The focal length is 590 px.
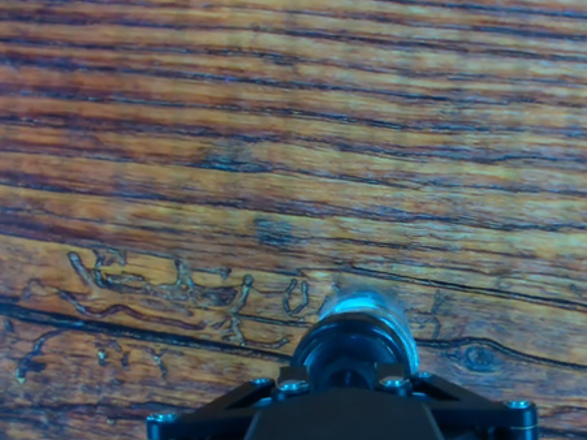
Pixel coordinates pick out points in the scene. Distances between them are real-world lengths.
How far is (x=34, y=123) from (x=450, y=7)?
309 mm

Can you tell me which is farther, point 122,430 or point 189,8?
point 122,430

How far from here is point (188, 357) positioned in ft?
1.463

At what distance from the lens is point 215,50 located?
0.427 m

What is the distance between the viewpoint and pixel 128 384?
45.3 cm

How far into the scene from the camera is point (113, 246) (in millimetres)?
446

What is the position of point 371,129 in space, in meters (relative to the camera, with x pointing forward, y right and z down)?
(0.418, 0.056, -0.065)

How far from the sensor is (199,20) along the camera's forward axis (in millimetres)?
427

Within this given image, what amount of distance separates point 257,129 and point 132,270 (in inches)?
5.46

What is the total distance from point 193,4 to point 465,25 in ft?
0.630

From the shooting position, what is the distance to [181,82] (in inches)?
16.99

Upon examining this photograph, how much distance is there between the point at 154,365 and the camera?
17.69 inches

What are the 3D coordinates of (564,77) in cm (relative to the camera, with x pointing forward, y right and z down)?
(40.0, 19.0, -10.0)

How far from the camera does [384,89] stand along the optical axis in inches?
16.32

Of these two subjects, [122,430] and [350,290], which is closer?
[350,290]

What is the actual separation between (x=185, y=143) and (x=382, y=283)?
0.573ft

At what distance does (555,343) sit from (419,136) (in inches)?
7.07

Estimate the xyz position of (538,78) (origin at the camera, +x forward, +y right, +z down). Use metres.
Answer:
(0.402, 0.172, -0.099)

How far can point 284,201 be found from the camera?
429 mm

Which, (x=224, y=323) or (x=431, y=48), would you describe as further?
(x=224, y=323)

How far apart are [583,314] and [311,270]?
200mm
